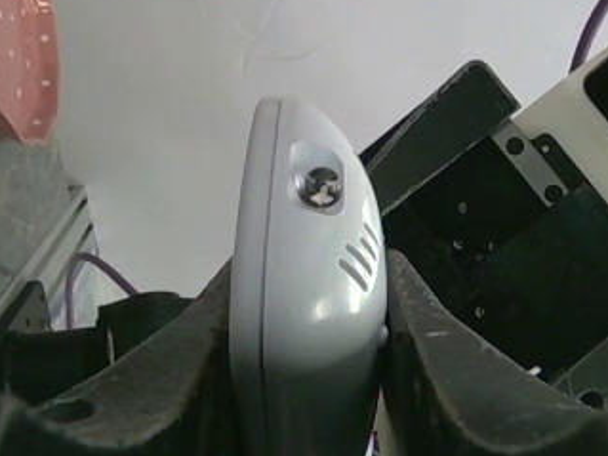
Is point x=593, y=380 less than 5 inches out from the lens? no
Is point x=263, y=426 nearer to the camera than point x=452, y=397, or the other way round? point x=452, y=397
What's the camera depth reading for point x=197, y=361? Give it in inches. Leave out the unit. 3.6
What's the range from the camera to point x=351, y=130? Give it in inches. Leave out the unit. 31.4
How far back from the lens is point x=452, y=229? Give it in inches. Leave out the unit. 10.3
What is the Euclidean distance between point x=138, y=155 and point x=452, y=397? Give it in inches. Leave out the unit. 29.3
What distance separates point x=138, y=155 from the camera? Give it in inches. Leave out the unit. 31.2
